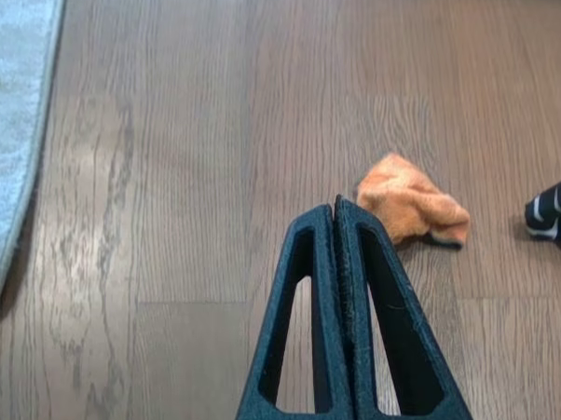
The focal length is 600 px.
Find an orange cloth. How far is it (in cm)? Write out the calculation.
Position in the image: (417, 210)
Edges: (368, 172), (451, 245)
Size in the image = √((451 − 368)² + (245 − 172)²) = 111 px
Real size ≈ 13.7 cm
Distance = focal length × real size ÷ size in the image = 600 × 13.7 ÷ 111 = 74.1 cm
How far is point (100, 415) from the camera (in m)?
0.65
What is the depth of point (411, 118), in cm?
81.4
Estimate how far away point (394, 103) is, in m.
0.82
